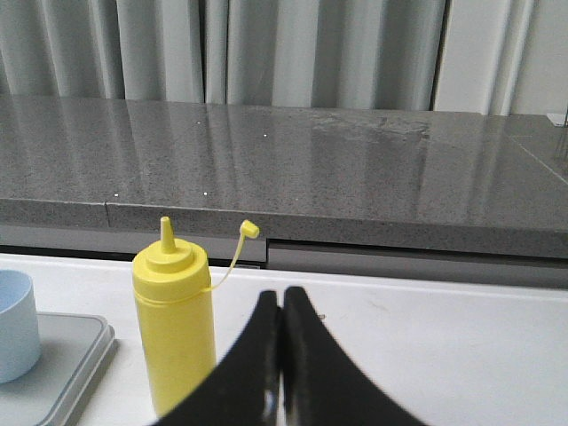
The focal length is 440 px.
Q1. Where does the cup sit relative to the end effector, in its frame, along all three axes in inches?
A1. left: 9.4, down: 7.5, forward: 8.8

Q2. Quick one: fingertip distance to the scale at (50, 395) in inches? Digits only.
A2. 14.6

